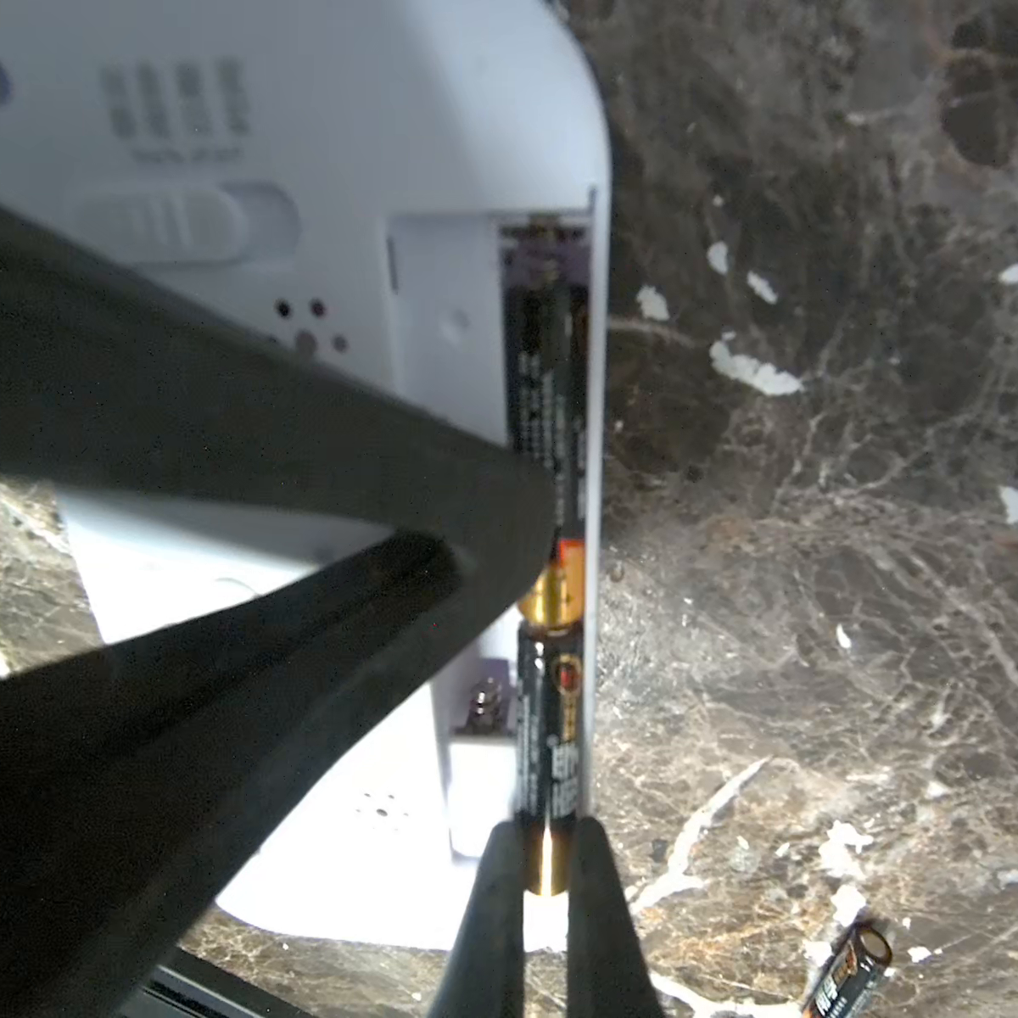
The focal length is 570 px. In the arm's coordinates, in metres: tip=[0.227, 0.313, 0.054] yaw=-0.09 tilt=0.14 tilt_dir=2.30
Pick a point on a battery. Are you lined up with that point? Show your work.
Battery: at (553, 730)
Going straight down, the gripper lands at: (559, 676)
Error right in the image ≈ 0.002 m
Error up in the image ≈ 0.023 m (measured parallel to the ground, though from here the point appears below the landing spot)
Image right, in the arm's axes = (cos(yaw), sin(yaw)) = (cos(-0.09), sin(-0.09)) = (0.996, -0.090)
Image up, in the arm's axes = (-sin(yaw), cos(yaw)) = (0.090, 0.996)
Move = error right × image right + error up × image up = 0.002 × (0.996, -0.090) + 0.023 × (0.090, 0.996) = (0.004, 0.023) m
Goal = tip + move = (0.227, 0.313) + (0.004, 0.023) = (0.231, 0.336) m
Distance to move = √(0.004² + 0.023²) = 0.023 m
Lined up (within 0.02 m)? 0.023 ≥ 0.02, so no
